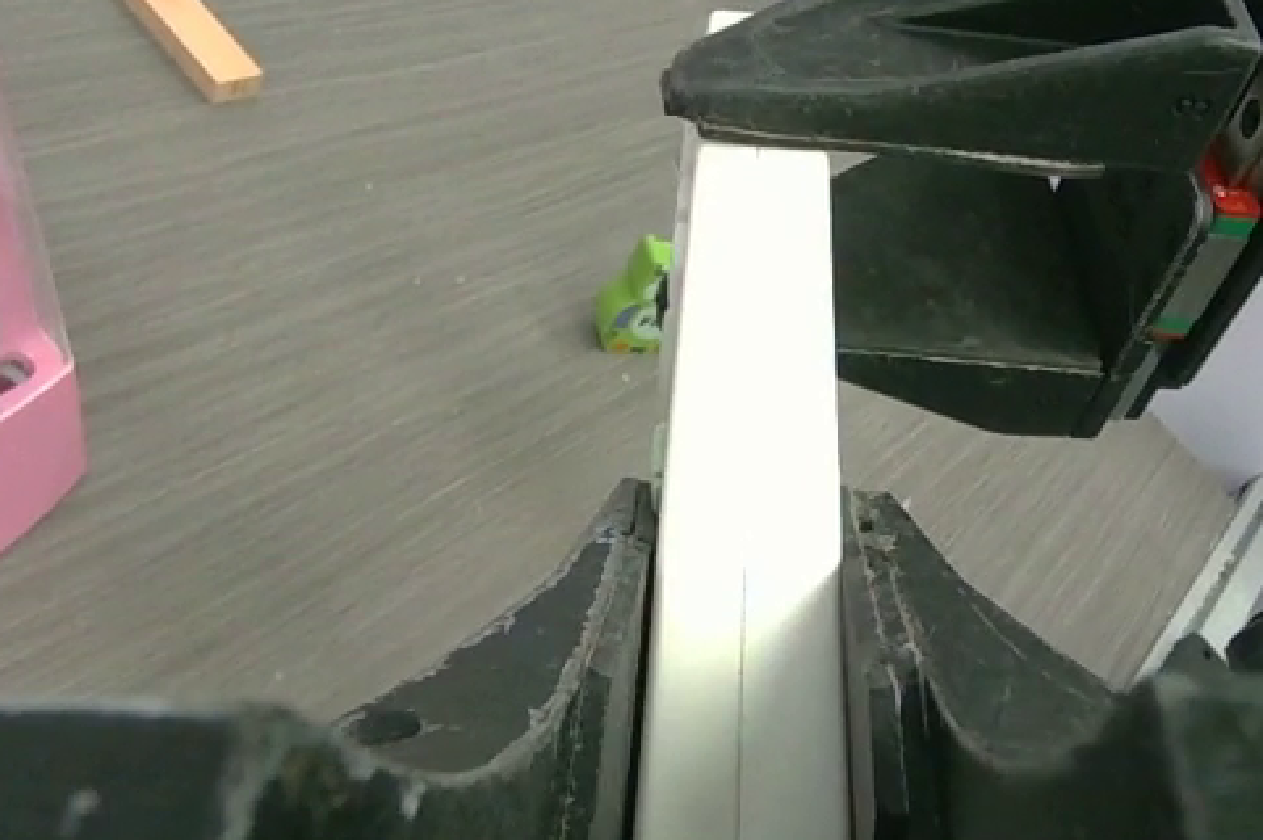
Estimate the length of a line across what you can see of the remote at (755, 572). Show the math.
Actual size ≈ 1.9 cm
Endpoints: (655, 568), (838, 576)
Apparent size = √((838 - 655)² + (576 - 568)²) = 183 px
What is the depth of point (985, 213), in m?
0.221
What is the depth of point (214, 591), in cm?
39.7
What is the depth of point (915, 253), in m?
0.209
